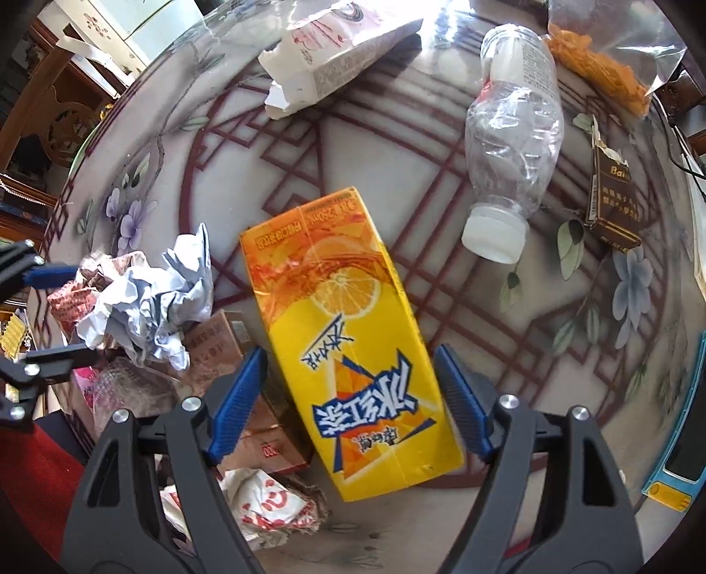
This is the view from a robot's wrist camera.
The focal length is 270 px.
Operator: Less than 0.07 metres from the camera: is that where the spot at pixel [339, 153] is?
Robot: no
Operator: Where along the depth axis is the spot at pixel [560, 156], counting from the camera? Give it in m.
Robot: 0.140 metres
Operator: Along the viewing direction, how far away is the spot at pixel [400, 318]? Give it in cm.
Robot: 10.0 centimetres
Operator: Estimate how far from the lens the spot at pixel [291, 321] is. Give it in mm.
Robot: 104 millimetres
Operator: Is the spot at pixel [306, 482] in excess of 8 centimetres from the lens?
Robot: yes
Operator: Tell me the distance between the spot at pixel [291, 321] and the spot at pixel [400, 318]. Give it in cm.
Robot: 4.2 centimetres
